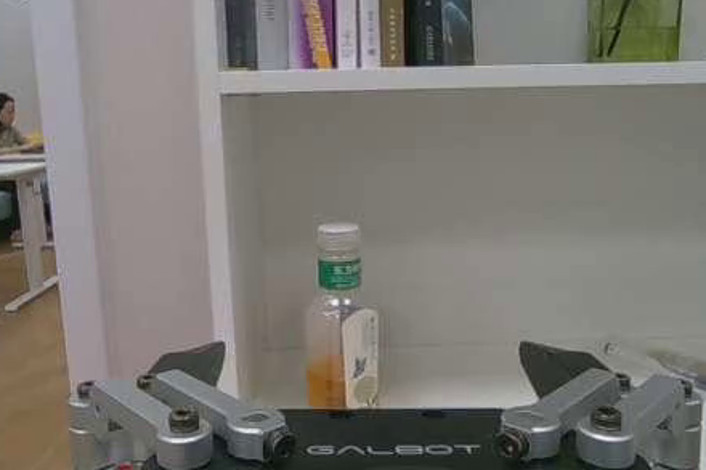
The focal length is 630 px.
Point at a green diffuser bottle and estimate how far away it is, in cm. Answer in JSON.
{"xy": [632, 16], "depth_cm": 71.2}
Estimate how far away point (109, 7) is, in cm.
74.4
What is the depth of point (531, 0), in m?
0.743
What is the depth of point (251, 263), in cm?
68.4
